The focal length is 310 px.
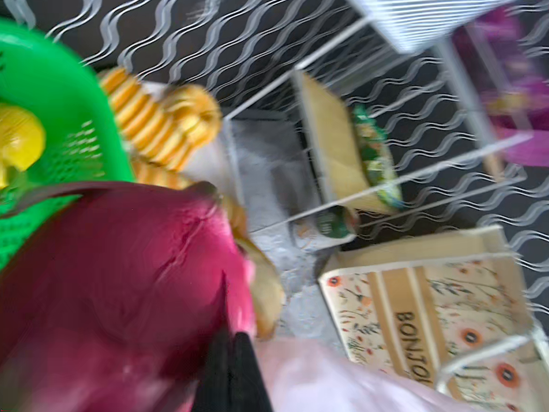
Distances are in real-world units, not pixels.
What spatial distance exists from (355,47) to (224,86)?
0.285 metres

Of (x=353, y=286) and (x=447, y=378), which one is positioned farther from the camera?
(x=353, y=286)

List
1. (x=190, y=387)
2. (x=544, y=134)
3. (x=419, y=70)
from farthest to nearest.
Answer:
1. (x=419, y=70)
2. (x=544, y=134)
3. (x=190, y=387)

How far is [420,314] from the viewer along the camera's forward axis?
1.931 ft

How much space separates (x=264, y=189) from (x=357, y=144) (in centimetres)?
18.4

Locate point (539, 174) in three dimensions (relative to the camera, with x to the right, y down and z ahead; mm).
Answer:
(478, -60, 639)

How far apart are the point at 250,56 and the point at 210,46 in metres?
0.092

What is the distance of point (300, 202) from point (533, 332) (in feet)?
1.297

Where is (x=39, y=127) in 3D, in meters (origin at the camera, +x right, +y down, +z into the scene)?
(-0.200, -0.062, 0.238)

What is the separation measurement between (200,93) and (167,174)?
14.0cm

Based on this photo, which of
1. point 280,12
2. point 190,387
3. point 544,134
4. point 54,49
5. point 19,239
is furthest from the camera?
point 280,12

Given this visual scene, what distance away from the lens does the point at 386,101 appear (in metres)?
0.741

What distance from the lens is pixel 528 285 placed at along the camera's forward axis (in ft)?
2.232

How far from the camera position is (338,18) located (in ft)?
1.585

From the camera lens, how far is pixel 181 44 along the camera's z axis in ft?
1.192

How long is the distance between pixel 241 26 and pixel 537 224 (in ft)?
2.088

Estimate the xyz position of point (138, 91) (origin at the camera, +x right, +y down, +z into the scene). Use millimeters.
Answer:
(-161, -127, 343)

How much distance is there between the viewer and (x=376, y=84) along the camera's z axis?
29.32 inches

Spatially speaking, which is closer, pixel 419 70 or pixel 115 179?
pixel 115 179

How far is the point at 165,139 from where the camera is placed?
1.216 ft

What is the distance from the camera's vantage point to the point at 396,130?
0.742 metres

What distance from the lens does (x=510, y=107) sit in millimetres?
326

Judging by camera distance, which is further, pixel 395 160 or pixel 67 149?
pixel 395 160
